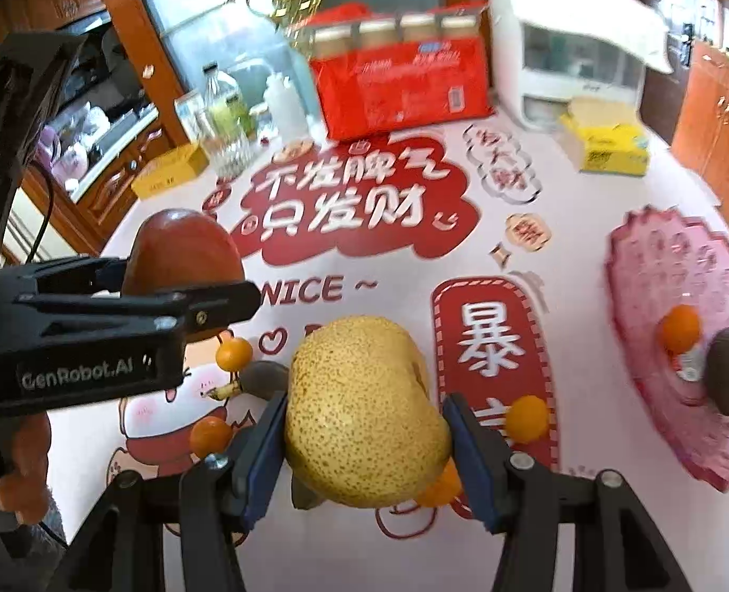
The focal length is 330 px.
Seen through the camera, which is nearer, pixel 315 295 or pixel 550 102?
pixel 315 295

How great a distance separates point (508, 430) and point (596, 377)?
9.9 centimetres

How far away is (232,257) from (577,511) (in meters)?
0.164

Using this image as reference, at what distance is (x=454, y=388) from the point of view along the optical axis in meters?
0.239

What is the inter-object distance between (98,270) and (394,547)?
25.7cm

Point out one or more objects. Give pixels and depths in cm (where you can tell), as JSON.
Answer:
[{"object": "pink plate", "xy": [684, 245]}, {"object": "bumpy yellow pear", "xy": [361, 415], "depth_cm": 8.9}, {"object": "dark fruit", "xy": [728, 369]}]

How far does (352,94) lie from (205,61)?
407 mm

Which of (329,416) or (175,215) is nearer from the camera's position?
(329,416)

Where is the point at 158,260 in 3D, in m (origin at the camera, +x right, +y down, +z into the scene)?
(-0.086, -0.016, 0.115)

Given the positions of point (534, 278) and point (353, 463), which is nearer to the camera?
point (353, 463)

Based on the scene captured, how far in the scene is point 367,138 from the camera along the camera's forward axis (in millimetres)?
496

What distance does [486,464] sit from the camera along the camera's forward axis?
0.073 metres

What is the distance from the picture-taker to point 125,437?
262 mm

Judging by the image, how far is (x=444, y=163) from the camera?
413 millimetres

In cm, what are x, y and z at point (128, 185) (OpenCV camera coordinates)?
(-117.1, -56.7, 122.2)

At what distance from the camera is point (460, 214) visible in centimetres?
34.8

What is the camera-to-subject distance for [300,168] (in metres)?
0.477

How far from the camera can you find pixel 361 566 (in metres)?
0.171
